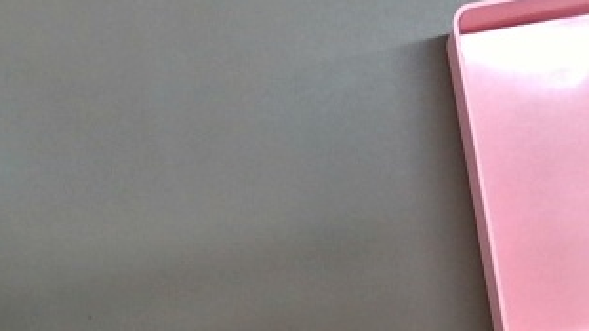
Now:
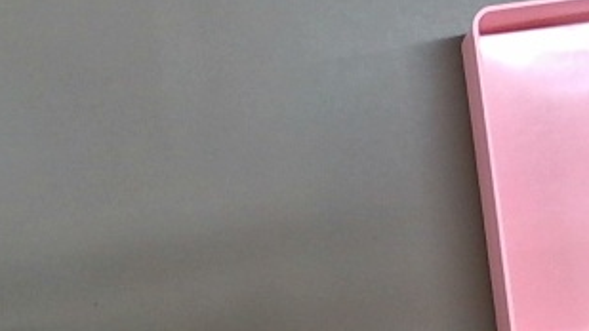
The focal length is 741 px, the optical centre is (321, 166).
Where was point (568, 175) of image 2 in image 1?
[560, 172]
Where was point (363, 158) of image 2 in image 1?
[351, 162]
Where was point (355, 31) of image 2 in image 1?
[339, 35]
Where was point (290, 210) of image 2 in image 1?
[281, 216]
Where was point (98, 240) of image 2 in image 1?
[89, 253]
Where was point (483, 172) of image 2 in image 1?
[472, 171]
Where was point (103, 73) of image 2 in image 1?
[90, 86]
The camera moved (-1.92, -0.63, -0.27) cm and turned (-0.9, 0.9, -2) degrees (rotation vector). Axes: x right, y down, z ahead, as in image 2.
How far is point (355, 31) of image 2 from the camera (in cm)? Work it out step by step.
Same point in image 1: (339, 35)
Lens distortion: small
Corrected for the turn = (339, 35) rotated by (0.9, -0.9, 2) degrees = (332, 24)
Disparity in x = 332 − 355 = -23 px
Pixels from centre = 332 − 321 = 11 px
Depth = (focal length × move right − pixels from centre × move ahead) / disparity = (741 × (-1.92) − 11 × (-0.27)) / (-23) = (-1422.72 − (-2.97)) / (-23) = -1419.75 / (-23) = 61.7 cm
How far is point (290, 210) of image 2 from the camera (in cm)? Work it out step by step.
Same point in image 1: (281, 216)
Lens distortion: small
Corrected for the turn = (281, 216) rotated by (0.9, -0.9, 2) degrees = (268, 203)
Disparity in x = 268 − 290 = -22 px
Pixels from centre = 268 − 321 = -53 px
Depth = (focal length × move right − pixels from centre × move ahead) / disparity = (741 × (-1.92) − (-53) × (-0.27)) / (-22) = (-1422.72 − 14.31) / (-22) = -1437.03 / (-22) = 65.3 cm
